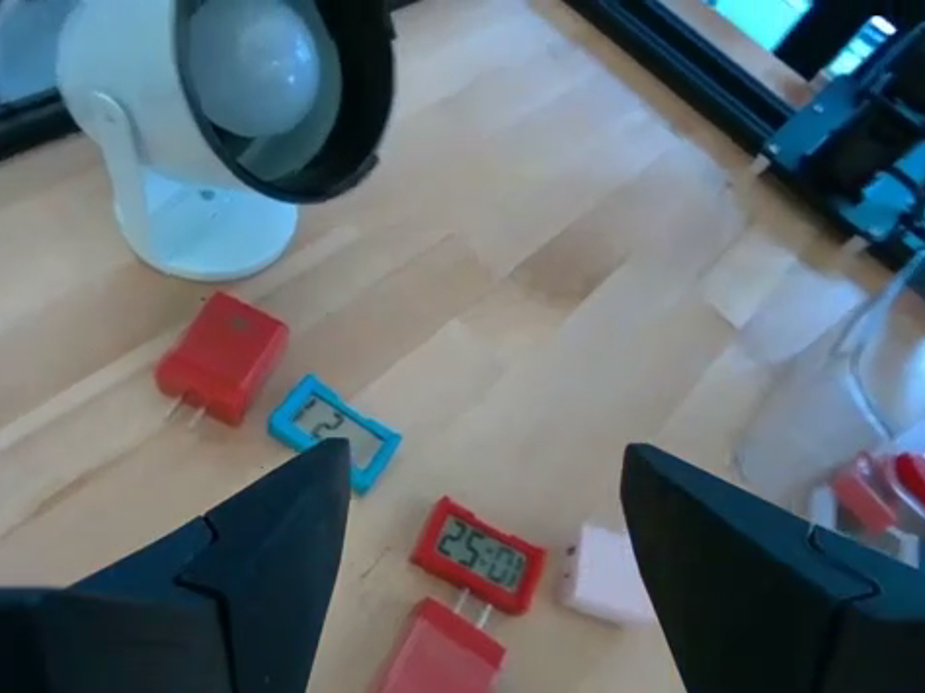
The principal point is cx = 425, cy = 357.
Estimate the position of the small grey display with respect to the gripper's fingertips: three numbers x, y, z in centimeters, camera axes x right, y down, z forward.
(1.8, 7.9, 21.2)
